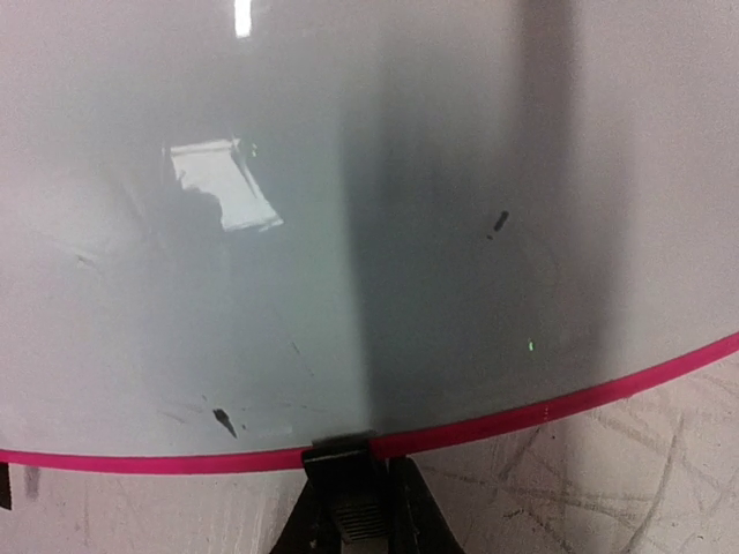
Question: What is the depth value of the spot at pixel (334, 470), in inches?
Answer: From where the picture was taken, the spot at pixel (334, 470) is about 3.1 in away.

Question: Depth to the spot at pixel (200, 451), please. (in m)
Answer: From where the picture was taken, the spot at pixel (200, 451) is about 0.108 m away.

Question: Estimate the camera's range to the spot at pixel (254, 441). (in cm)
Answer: Relative to the camera, the spot at pixel (254, 441) sits at a depth of 10.5 cm.

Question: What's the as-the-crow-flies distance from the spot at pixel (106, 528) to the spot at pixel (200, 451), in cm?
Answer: A straight line from the spot at pixel (106, 528) to the spot at pixel (200, 451) would be 5.9 cm long.

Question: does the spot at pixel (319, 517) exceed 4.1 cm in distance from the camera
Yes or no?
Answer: Yes.

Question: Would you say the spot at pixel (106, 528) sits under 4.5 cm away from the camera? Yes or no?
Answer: No.

